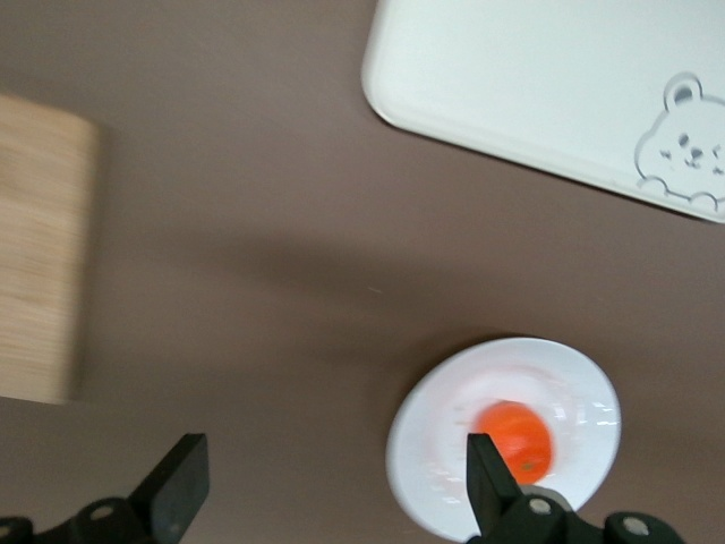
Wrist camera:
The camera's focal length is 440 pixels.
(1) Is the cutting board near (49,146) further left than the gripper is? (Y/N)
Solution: Y
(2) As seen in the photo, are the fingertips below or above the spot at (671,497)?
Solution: above
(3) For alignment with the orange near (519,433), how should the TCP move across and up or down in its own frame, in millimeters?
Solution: 157 mm right and 109 mm down
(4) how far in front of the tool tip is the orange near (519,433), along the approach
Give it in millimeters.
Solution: around 245 mm
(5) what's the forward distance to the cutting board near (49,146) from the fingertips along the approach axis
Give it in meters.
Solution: around 0.175 m
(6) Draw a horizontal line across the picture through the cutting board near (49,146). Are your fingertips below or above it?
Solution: below
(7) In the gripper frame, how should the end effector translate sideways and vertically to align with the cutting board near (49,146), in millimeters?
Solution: 228 mm left and 145 mm up
